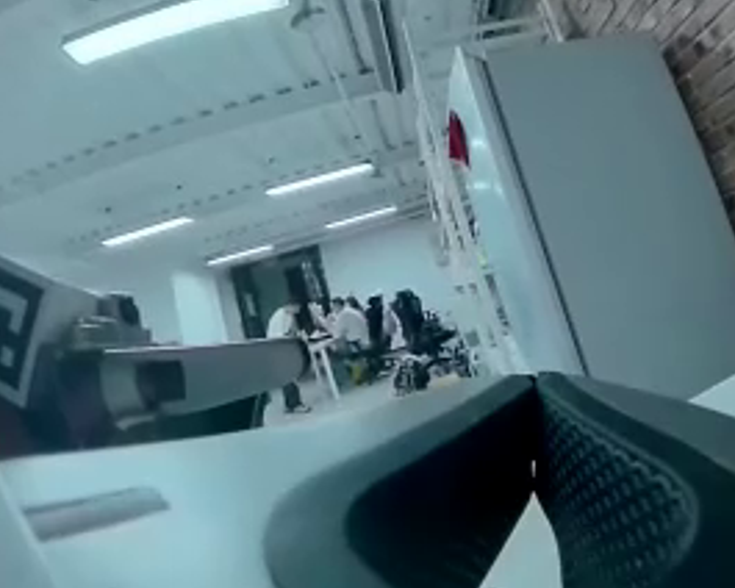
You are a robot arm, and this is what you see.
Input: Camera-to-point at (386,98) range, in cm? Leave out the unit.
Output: 335
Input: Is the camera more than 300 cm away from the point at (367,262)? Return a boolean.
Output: True
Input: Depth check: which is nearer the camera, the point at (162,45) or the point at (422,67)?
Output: point at (422,67)
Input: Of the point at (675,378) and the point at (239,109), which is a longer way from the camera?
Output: point at (239,109)
